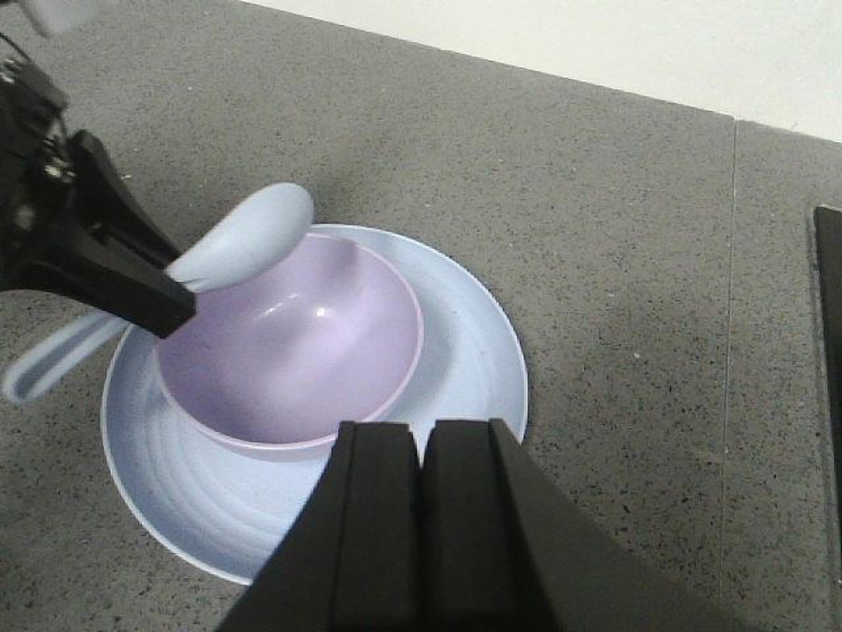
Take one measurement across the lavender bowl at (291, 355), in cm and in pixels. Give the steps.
Real span ≈ 12.9 cm
Edges: (186, 415), (411, 289)
Span in pixels = √((411 - 186)² + (415 - 289)²) = 258 px
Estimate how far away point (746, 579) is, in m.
0.326
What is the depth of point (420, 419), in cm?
36.3
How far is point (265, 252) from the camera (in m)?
0.291
